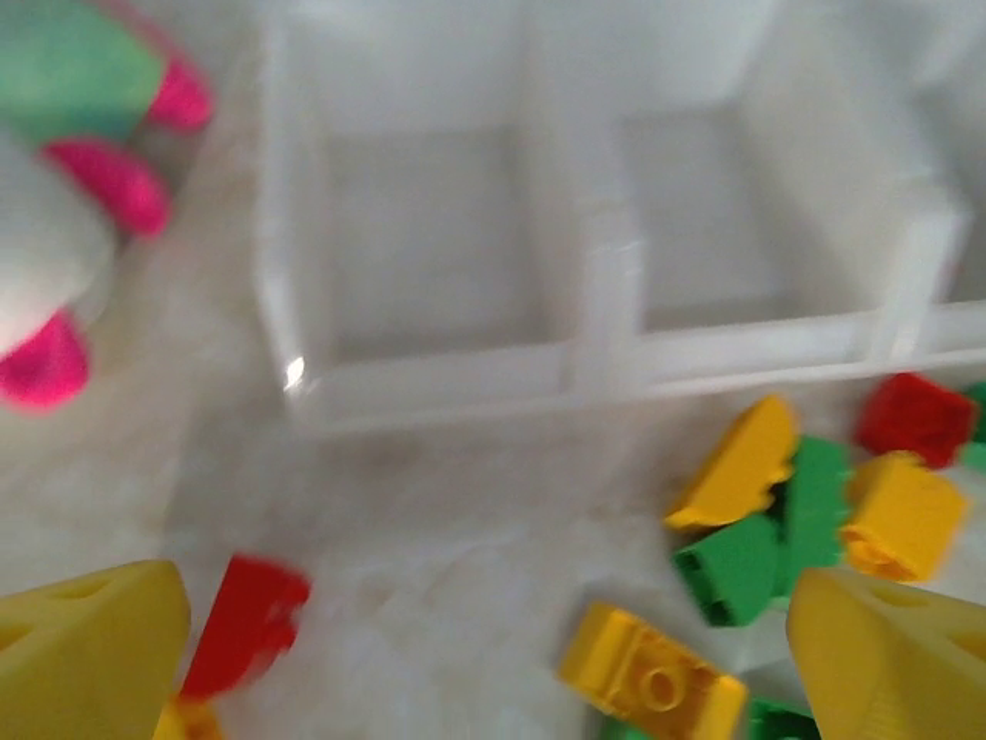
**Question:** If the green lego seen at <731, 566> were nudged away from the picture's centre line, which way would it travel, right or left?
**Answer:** Right

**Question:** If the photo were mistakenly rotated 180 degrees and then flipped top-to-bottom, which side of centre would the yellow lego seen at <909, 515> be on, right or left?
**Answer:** Left

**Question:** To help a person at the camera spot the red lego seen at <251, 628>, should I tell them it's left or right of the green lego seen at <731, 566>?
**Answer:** Left

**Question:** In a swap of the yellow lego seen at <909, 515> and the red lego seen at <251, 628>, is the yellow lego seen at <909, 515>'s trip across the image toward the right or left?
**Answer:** Left

